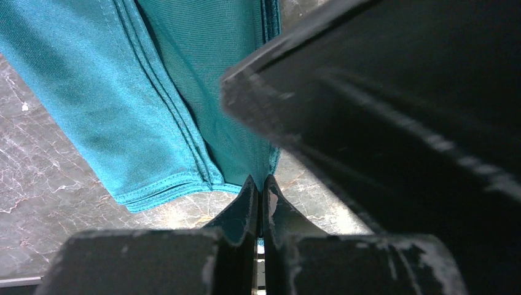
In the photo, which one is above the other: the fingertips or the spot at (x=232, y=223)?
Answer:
The fingertips
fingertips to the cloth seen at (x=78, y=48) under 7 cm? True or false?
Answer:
False
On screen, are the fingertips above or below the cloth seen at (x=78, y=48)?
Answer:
Below
